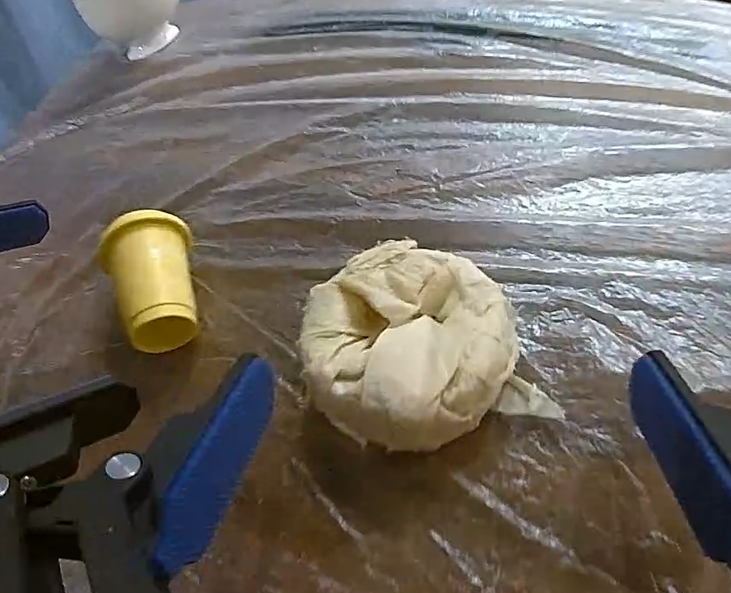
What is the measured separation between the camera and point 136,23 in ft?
0.959

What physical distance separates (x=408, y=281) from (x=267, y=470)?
0.067 meters

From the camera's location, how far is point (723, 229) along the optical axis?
0.137 m

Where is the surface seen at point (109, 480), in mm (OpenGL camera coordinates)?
(-44, -31, -74)

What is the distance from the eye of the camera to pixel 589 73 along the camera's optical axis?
195mm

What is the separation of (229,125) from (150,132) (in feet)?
0.184

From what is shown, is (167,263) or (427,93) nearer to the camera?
(167,263)

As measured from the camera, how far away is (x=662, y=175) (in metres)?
0.155

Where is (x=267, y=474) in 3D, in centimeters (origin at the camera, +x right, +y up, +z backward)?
(-2.9, -5.0, -13.6)

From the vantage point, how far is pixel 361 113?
21.3cm

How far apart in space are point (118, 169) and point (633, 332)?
247 millimetres

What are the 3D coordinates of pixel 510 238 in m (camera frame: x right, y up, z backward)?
(0.046, 0.018, -0.157)

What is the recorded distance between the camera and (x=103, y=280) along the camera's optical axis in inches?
7.73

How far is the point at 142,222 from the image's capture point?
0.521 feet

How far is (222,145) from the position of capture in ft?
0.740

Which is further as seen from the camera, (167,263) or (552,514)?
(167,263)

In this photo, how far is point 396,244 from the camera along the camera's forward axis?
0.144m

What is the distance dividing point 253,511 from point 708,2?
1.125 feet

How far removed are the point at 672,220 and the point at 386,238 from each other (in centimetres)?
9.7

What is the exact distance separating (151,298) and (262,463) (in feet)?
0.195

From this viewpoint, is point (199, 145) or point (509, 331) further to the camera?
point (199, 145)

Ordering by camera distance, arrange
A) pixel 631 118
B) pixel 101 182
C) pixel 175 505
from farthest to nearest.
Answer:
pixel 101 182, pixel 631 118, pixel 175 505

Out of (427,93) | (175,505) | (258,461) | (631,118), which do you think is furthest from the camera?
(427,93)
